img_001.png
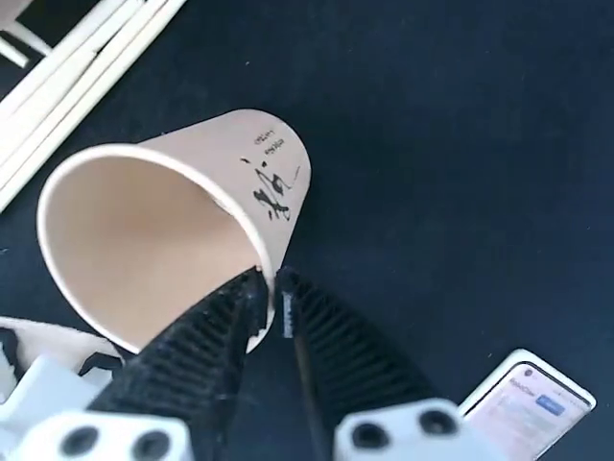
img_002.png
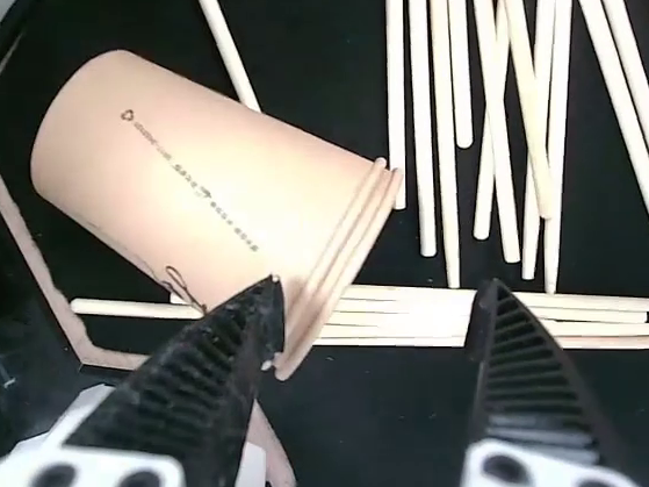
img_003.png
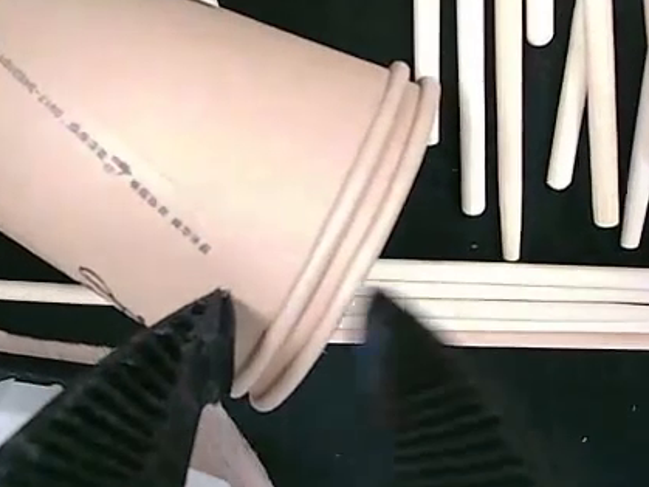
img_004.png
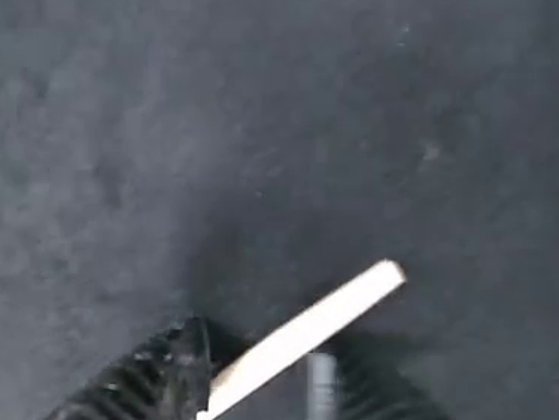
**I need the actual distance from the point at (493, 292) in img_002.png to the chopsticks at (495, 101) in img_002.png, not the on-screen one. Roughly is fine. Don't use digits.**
Four inches.

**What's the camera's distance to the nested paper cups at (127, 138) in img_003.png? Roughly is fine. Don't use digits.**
Five inches.

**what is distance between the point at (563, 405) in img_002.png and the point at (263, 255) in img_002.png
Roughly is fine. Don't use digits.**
Three inches.

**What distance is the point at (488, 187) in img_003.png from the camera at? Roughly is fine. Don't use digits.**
Seven inches.

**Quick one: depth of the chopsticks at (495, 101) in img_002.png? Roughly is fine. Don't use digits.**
Eight inches.

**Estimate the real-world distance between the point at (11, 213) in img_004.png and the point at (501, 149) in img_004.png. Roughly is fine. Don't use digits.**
Four inches.

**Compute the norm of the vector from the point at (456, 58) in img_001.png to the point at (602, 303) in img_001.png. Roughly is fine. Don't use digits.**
Seven inches.

